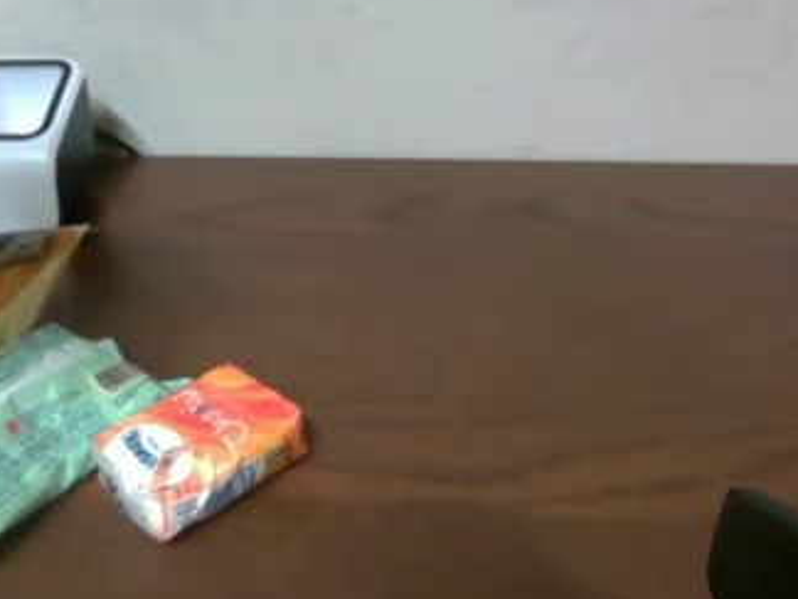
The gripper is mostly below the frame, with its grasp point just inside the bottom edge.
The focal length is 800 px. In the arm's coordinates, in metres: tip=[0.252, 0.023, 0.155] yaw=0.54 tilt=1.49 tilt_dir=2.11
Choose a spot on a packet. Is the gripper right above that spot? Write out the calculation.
Packet: pixel (188, 454)
Spot straight below the gripper: below the picture
Error right in the picture ≈ -0.043 m
Error up in the picture ≈ 0.165 m
Picture right, in the arm's axes = (cos(yaw), sin(yaw)) = (cos(0.54), sin(0.54)) = (0.858, 0.514)
Picture up, in the arm's axes = (-sin(yaw), cos(yaw)) = (-0.514, 0.858)
Move = error right × picture right + error up × picture up = -0.043 × (0.858, 0.514) + 0.165 × (-0.514, 0.858) = (-0.122, 0.119) m
New position = tip + move = (0.252, 0.023) + (-0.122, 0.119) = (0.130, 0.142) m
Distance to move = √((-0.122)² + 0.119²) = 0.170 m
Lined up (within 0.02 m)? 0.170 ≥ 0.02, so no
